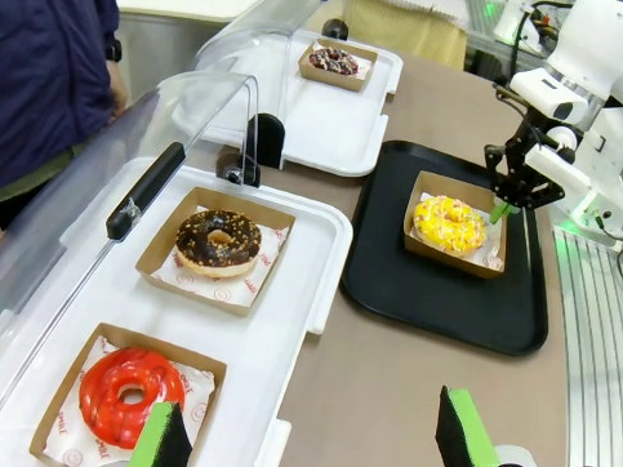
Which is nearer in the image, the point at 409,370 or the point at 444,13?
the point at 409,370

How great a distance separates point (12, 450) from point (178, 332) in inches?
7.83

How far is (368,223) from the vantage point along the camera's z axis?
1.963 ft

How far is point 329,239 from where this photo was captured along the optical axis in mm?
551

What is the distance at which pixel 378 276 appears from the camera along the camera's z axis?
1.766 feet

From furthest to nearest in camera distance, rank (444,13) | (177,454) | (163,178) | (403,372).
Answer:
(444,13), (403,372), (163,178), (177,454)

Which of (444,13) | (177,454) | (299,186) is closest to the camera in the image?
(177,454)

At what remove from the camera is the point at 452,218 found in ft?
1.882

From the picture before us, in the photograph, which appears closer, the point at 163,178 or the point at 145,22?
the point at 163,178

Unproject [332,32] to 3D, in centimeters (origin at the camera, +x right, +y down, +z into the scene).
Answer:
(4.8, -42.4, 92.9)

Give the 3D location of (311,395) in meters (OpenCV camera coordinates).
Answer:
(0.001, 0.151, 0.419)

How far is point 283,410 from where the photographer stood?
1.324 feet

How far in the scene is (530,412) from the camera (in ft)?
1.432

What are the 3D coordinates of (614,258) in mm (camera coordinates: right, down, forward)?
(651, 42, 856)

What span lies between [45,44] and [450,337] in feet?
1.993

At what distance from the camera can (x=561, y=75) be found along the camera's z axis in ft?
1.532

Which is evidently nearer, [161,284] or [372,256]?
[161,284]

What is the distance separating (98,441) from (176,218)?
0.263 m

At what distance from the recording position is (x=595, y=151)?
833 millimetres

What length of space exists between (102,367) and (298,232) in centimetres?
27.9

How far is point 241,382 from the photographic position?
0.410 m

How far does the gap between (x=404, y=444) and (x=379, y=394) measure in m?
0.056

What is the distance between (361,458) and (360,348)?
11.6 cm
